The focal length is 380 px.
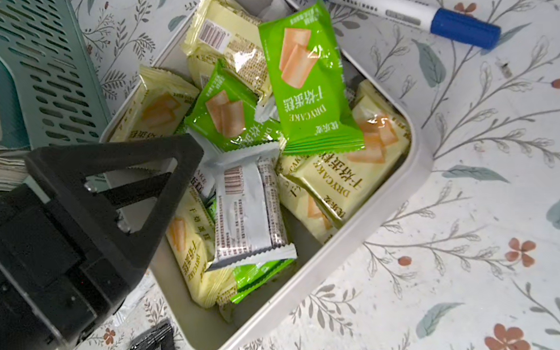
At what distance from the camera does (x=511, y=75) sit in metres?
0.23

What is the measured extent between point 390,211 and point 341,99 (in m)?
0.07

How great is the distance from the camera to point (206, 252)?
0.825ft

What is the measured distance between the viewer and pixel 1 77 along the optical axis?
0.31 metres

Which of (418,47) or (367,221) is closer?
(367,221)

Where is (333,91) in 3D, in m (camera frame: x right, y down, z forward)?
(0.029, -0.043, 0.207)

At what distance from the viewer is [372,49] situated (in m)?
0.27

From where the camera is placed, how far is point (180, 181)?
0.20 metres

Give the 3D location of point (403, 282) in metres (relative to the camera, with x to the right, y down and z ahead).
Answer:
(0.077, 0.062, 0.240)

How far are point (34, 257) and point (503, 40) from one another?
10.46 inches

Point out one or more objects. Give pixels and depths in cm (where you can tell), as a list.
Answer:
- white packet (249,207): 24.3 cm
- box (314,279)
- blue marker (395,10): 24.8 cm

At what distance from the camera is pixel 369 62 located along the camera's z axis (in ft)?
0.88

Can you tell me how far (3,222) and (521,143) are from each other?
0.844 feet

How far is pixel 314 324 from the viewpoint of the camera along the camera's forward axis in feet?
0.86

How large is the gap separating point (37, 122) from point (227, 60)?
0.573ft

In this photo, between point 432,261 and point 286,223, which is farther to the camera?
point 286,223

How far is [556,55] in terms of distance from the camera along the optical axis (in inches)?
8.47

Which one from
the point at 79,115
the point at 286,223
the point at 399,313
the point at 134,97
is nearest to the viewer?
the point at 399,313
